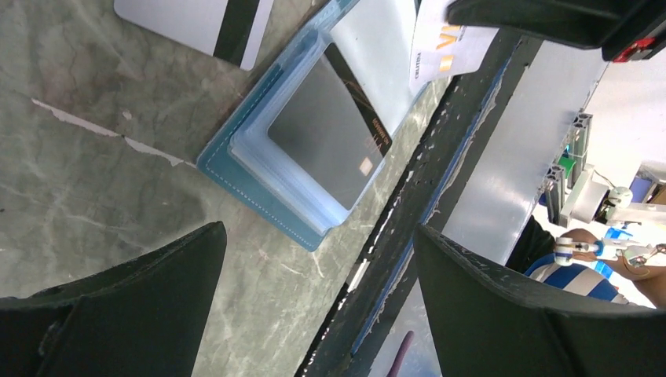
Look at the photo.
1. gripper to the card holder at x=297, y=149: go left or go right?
Left
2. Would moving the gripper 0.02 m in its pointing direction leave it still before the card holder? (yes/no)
Yes
